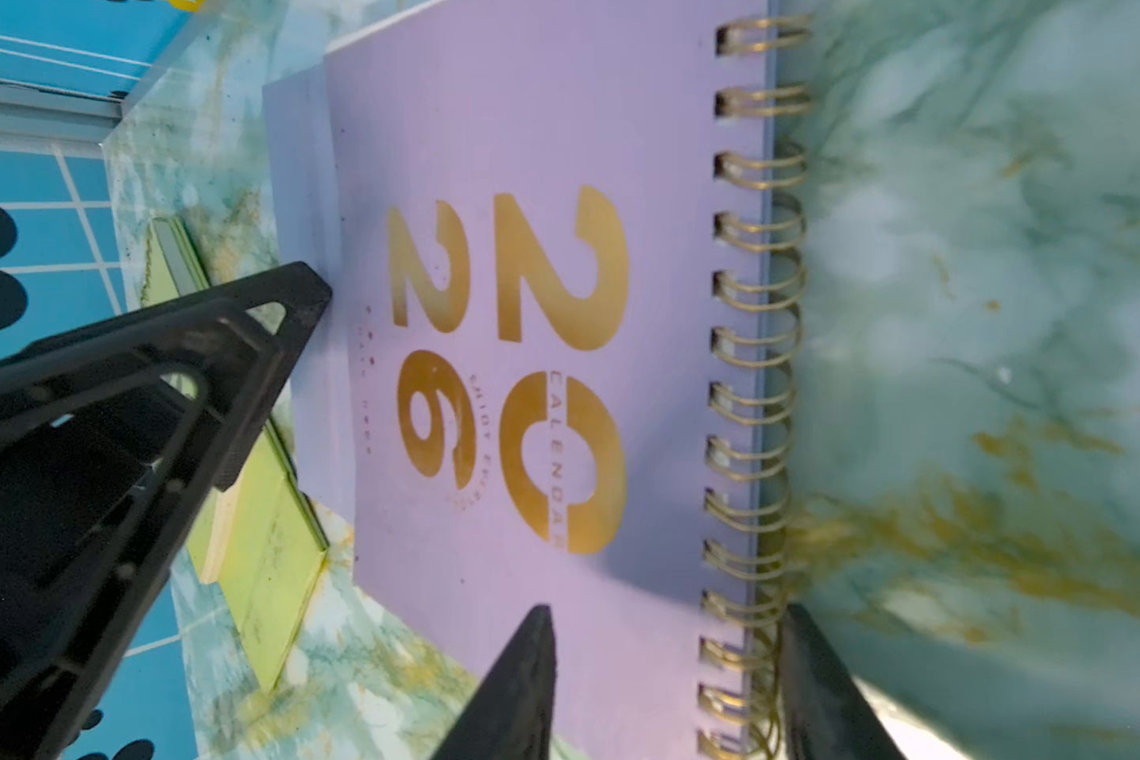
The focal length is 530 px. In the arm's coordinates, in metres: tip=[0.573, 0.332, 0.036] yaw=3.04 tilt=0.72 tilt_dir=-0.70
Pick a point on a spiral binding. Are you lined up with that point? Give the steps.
Spiral binding: pixel (745, 747)
Where the gripper would land if lowered vertically: (687, 606)
Gap right in the image ≈ 0.011 m
Gap up in the image ≈ -0.024 m
Image right, in the arm's axes = (cos(yaw), sin(yaw)) = (cos(3.04), sin(3.04)) = (-0.995, 0.101)
Image up, in the arm's axes = (-sin(yaw), cos(yaw)) = (-0.101, -0.995)
Move = gap right × image right + gap up × image up = 0.011 × (-0.995, 0.101) + (-0.024) × (-0.101, -0.995) = (-0.009, 0.025) m
Target = tip + move = (0.573, 0.332) + (-0.009, 0.025) = (0.564, 0.357) m
Distance to move = √((-0.009)² + 0.025²) = 0.027 m
Lined up (within 0.02 m)? 0.027 ≥ 0.02, so no
